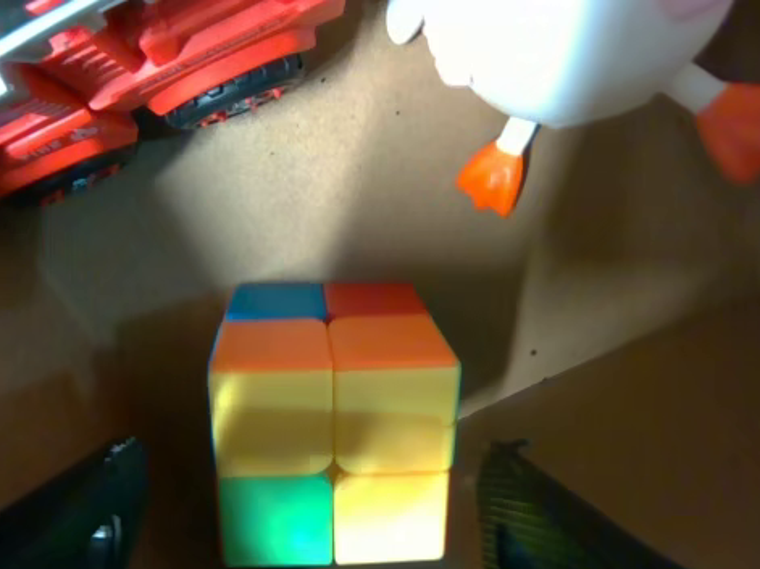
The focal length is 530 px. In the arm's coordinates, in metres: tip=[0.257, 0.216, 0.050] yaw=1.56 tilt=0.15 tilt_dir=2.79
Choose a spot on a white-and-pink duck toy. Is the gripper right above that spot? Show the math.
White-and-pink duck toy: pixel (565, 62)
Where the gripper would land: (302, 457)
Error right in the image ≈ 0.044 m
Error up in the image ≈ 0.072 m
Image right, in the arm's axes = (cos(yaw), sin(yaw)) = (cos(1.56), sin(1.56)) = (0.011, 1.000)
Image up, in the arm's axes = (-sin(yaw), cos(yaw)) = (-1.000, 0.011)
Move = error right * image right + error up * image up = 0.044 * (0.011, 1.000) + 0.072 * (-1.000, 0.011) = (-0.072, 0.045) m
New position = tip + move = (0.257, 0.216) + (-0.072, 0.045) = (0.185, 0.261) m
Distance to move = sqrt((-0.072)^2 + 0.045^2) = 0.085 m
Lined up (within 0.02 m)? 0.085 >= 0.02, so no
